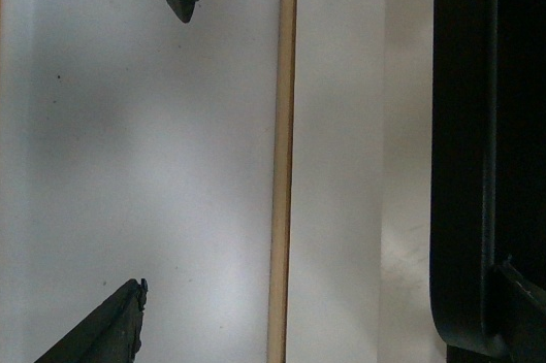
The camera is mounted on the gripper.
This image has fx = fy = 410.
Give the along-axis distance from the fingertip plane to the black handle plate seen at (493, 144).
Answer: 0.6 centimeters
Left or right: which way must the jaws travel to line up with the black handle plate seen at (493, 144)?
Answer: right
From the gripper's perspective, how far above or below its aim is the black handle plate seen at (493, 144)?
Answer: 3.4 centimeters up
